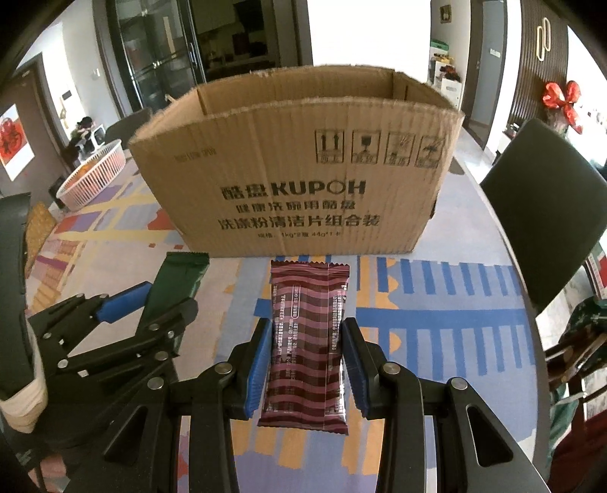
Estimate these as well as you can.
How far off is the maroon striped snack packet at (307, 341) from the box at (296, 167)? In metres, please. Digits only. Answer: 0.105
Looking at this photo, what's the depth of the green packet at (178, 277)? In metres, please. Digits only. Answer: 0.164
Which object has the greater depth, the box at (296, 167) or the maroon striped snack packet at (307, 341)? Answer: box
What depth would a depth sensor at the camera report for point (143, 190)? In metres, please. Digits only. Answer: 0.360
Find the depth of point (354, 430). In metres, please. Digits only. Answer: 0.135
Which has the lower depth value, point (454, 212) or point (279, 438)? Answer: point (279, 438)
is point (307, 133) behind point (263, 180) depth-wise
True or false? Answer: False.
